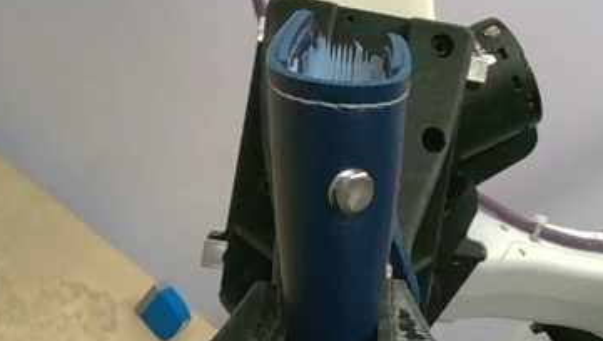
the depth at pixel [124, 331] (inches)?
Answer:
29.4 in
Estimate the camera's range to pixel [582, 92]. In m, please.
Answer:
0.749 m
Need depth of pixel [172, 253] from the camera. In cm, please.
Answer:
85.7 cm
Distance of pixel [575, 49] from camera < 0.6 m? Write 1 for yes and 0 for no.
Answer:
0
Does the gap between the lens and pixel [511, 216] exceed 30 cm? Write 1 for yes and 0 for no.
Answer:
1
